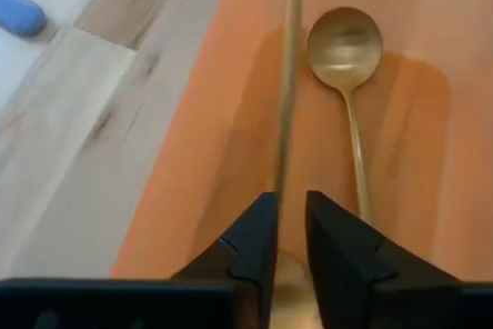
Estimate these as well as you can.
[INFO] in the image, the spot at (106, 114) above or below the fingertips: above
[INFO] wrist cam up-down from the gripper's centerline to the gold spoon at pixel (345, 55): 1.5 in up
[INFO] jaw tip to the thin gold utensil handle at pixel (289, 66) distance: 3.7 in
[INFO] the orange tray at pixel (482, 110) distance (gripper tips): 5.1 in
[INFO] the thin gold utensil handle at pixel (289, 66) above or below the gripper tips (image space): above
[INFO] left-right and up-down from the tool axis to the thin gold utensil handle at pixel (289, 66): 0.1 in right, 1.2 in up
